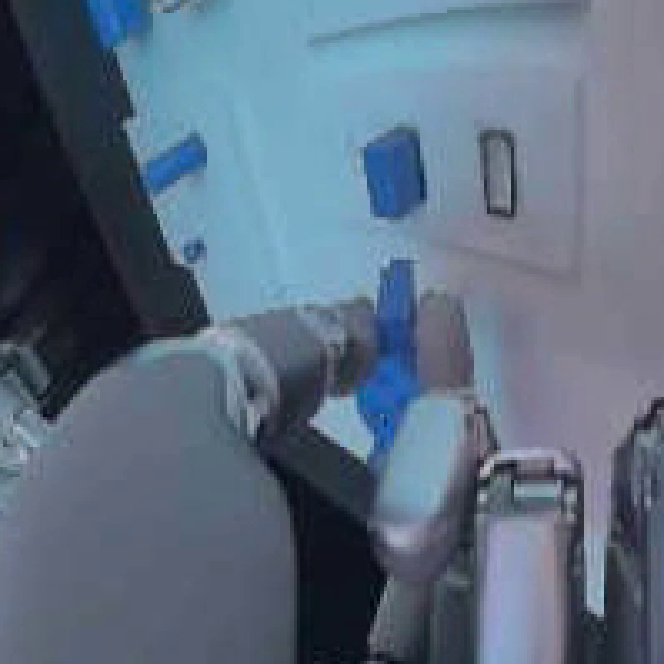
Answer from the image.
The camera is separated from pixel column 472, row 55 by 129 mm.
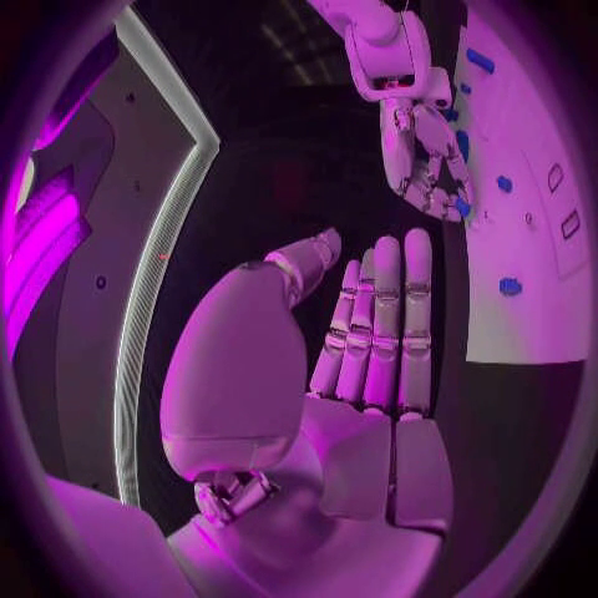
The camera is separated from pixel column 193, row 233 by 1012 mm.
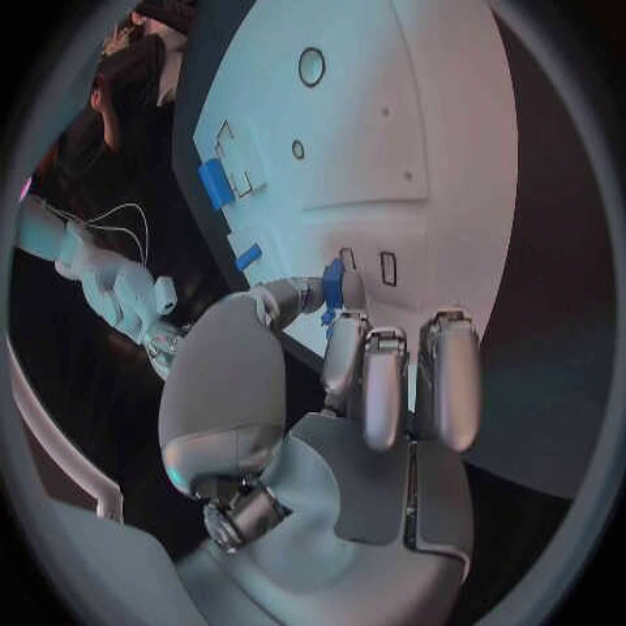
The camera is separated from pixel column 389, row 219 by 105 mm.
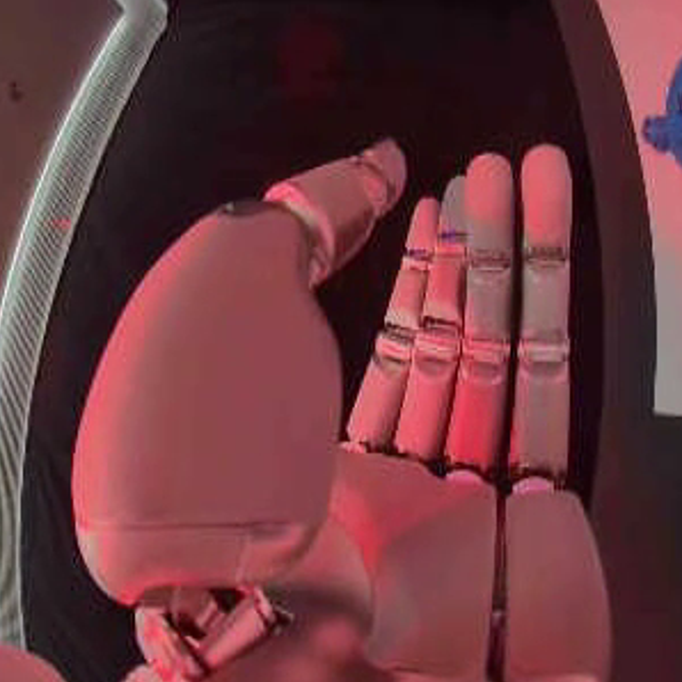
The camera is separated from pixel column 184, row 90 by 897 mm.
